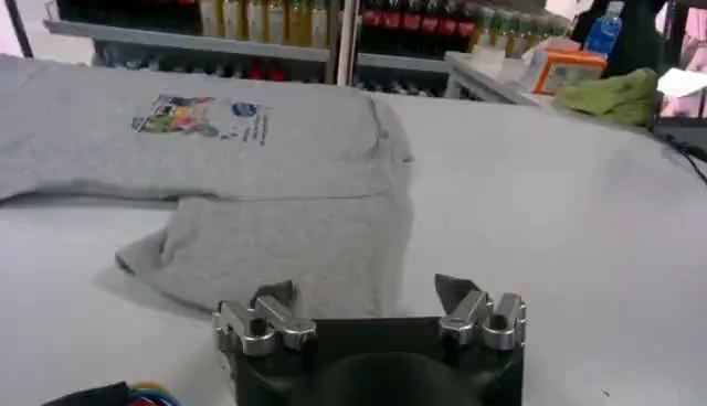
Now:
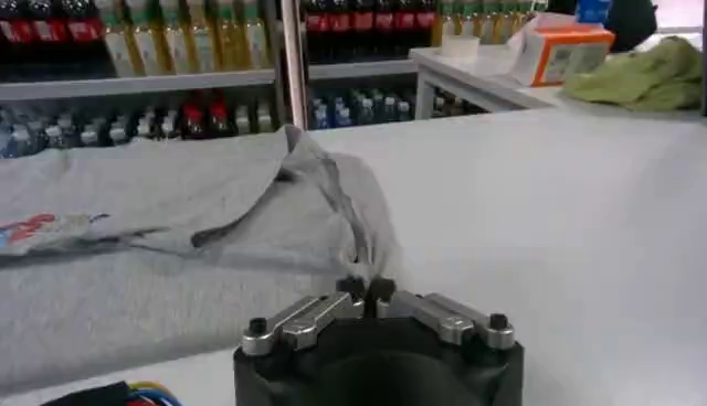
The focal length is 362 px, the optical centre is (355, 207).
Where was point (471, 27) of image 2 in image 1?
[503, 41]
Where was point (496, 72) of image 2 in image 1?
[510, 79]
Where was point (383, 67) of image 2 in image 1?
[421, 64]
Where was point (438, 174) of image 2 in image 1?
[436, 125]
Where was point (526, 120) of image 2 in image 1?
[514, 111]
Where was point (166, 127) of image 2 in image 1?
hidden
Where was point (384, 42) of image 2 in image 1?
[426, 43]
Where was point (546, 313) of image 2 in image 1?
[472, 187]
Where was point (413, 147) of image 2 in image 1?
[425, 109]
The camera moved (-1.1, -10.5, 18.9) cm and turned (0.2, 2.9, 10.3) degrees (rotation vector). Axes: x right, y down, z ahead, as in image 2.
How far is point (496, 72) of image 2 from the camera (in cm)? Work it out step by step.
Match in image 1: (510, 79)
Lens distortion: small
Corrected for the turn = (510, 79) rotated by (-0.2, -2.9, -10.3) degrees = (464, 59)
Parallax in x = 464 - 496 = -32 px
Pixels from centre = 464 - 355 = 109 px
Depth = (focal length * move right - pixels from centre * move ahead) / parallax = (362 * (-1.1) - 109 * 18.9) / (-32) = (-398.2 - 2060.1) / (-32) = -2458.3 / (-32) = 76.8 cm
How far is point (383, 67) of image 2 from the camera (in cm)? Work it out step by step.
Match in image 1: (421, 64)
Lens distortion: small
Corrected for the turn = (421, 64) rotated by (-0.2, -2.9, -10.3) degrees = (376, 59)
Parallax in y = 59 - 67 = -8 px, too small to triangulate
Depth by eye ≈ 117.7 cm
